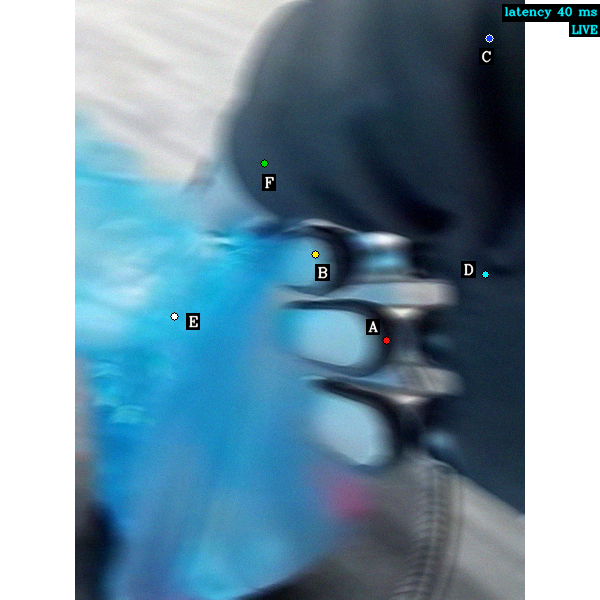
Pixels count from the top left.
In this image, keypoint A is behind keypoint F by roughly 0.022 meters.
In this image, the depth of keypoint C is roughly 0.041 meters.
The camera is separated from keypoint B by 0.106 meters.
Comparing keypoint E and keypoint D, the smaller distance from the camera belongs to keypoint D.
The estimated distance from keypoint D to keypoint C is 0.034 meters.
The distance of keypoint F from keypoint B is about 0.031 meters.
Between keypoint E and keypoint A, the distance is 0.072 meters.
